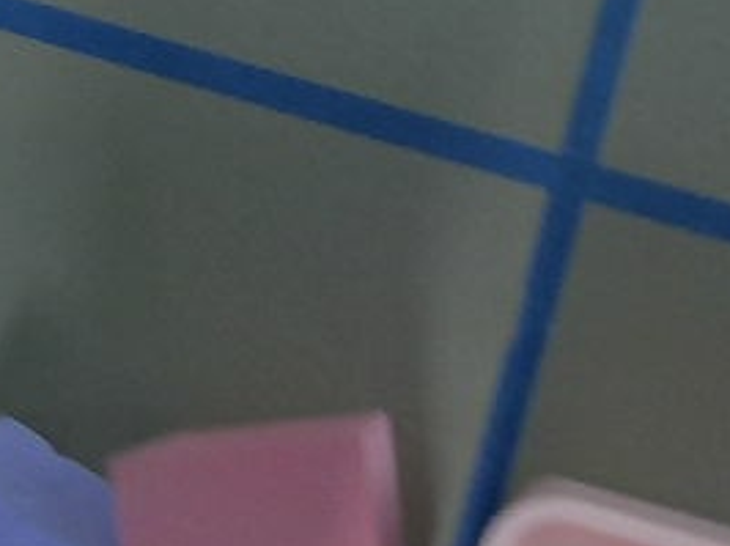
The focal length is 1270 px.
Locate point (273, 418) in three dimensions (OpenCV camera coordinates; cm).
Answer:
(-2.5, 3.9, 34.2)

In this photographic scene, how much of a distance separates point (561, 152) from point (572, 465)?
84mm

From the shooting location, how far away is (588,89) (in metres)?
0.335

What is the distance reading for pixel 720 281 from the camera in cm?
33.3

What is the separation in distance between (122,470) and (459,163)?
0.121m

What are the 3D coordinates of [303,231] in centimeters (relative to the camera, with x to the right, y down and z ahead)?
(-1.7, -1.1, 34.2)

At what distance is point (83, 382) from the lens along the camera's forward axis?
346 mm

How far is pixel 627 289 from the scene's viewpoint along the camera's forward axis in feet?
1.097

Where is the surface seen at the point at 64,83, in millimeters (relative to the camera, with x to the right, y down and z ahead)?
(-81, -51, 347)

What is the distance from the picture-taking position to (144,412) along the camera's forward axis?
0.345m

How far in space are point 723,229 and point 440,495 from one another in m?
0.103

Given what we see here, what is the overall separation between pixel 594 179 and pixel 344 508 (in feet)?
0.380

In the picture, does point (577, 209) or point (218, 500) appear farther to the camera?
point (577, 209)

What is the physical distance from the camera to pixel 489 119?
338 millimetres

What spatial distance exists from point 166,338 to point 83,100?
0.225ft

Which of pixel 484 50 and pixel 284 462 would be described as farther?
pixel 484 50

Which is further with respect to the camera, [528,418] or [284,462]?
[528,418]

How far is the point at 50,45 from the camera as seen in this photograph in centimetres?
34.7

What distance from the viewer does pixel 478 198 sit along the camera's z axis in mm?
338

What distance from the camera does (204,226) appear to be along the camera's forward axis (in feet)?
1.128

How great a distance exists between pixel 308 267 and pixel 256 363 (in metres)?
0.030
